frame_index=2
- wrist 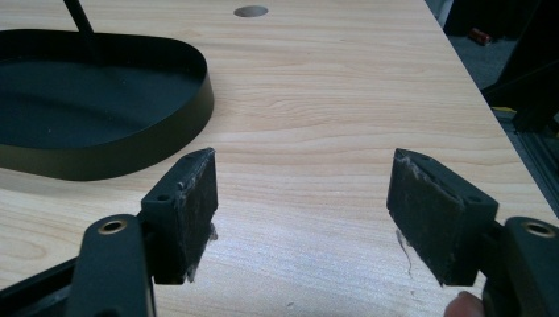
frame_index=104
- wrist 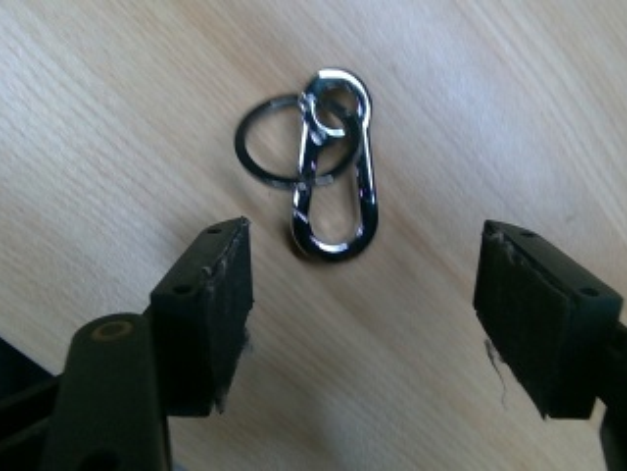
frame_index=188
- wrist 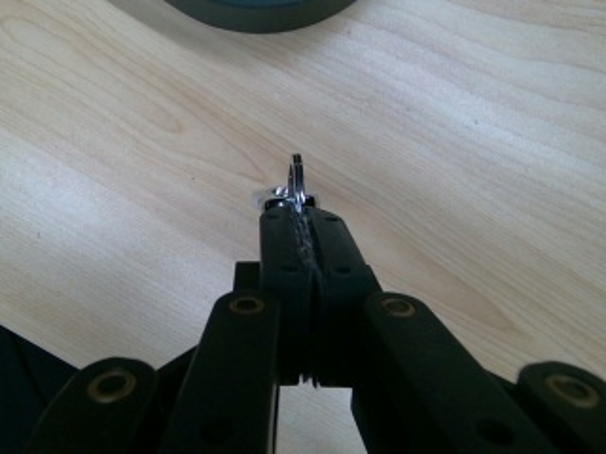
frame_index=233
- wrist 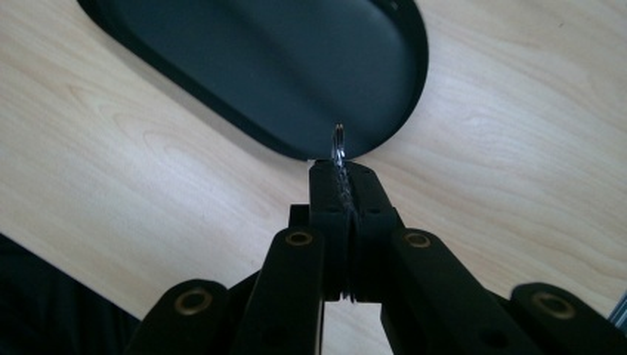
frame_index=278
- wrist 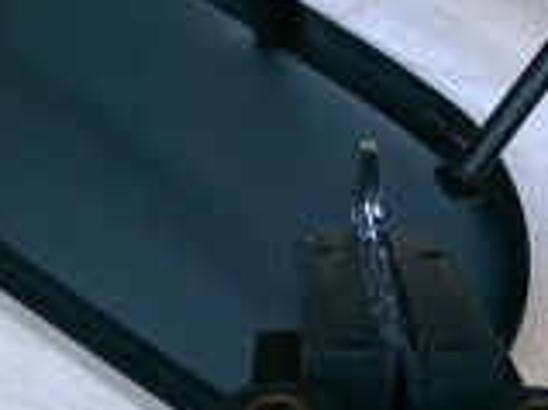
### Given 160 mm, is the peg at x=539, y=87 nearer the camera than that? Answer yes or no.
yes

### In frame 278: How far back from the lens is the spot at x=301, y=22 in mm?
Depth: 311 mm.

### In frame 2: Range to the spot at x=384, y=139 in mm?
I'd estimate 208 mm.

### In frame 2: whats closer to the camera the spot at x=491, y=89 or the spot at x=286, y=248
The closer one is the spot at x=286, y=248.

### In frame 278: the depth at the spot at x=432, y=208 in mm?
I'd estimate 305 mm.

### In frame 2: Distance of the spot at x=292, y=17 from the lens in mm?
Somewhere near 388 mm.

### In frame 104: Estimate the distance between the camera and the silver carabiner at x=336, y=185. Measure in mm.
It's about 115 mm away.

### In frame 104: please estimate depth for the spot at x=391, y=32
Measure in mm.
Roughly 110 mm from the viewpoint.

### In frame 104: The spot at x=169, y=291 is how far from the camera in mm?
Approximately 67 mm.

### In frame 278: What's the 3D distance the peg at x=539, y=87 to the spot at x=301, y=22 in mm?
approx 204 mm

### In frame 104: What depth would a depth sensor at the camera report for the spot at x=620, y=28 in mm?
I'd say 116 mm.

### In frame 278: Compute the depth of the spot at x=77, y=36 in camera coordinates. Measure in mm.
Approximately 330 mm.

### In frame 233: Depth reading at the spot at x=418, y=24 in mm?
Close to 235 mm.

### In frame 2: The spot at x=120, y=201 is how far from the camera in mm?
It's 175 mm away.

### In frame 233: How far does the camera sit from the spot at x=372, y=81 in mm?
The spot at x=372, y=81 sits about 257 mm away.

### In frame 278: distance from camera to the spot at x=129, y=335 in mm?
Close to 308 mm.

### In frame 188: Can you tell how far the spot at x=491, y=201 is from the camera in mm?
Close to 207 mm.

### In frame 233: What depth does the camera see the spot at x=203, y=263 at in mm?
Around 269 mm.

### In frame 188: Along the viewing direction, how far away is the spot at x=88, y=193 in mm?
It's about 196 mm away.

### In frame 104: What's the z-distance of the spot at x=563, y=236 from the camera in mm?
Around 124 mm.

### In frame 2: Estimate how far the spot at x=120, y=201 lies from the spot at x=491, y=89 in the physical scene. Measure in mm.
Roughly 1435 mm.

